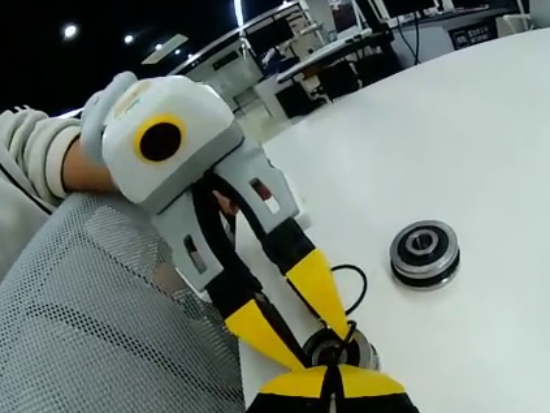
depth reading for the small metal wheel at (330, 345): 12.4 cm
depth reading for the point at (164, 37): 390.2 cm
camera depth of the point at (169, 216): 16.5 cm
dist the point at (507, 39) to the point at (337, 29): 53.3 cm
